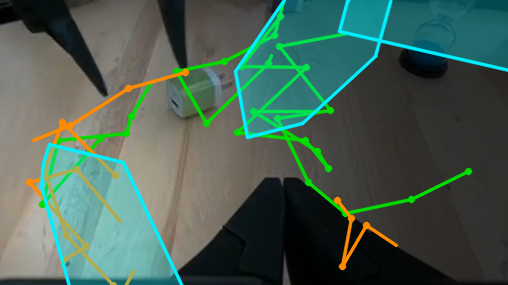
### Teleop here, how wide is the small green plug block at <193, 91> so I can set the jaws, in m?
0.046 m

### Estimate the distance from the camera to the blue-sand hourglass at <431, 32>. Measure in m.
0.393 m

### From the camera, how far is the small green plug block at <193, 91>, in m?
0.318 m

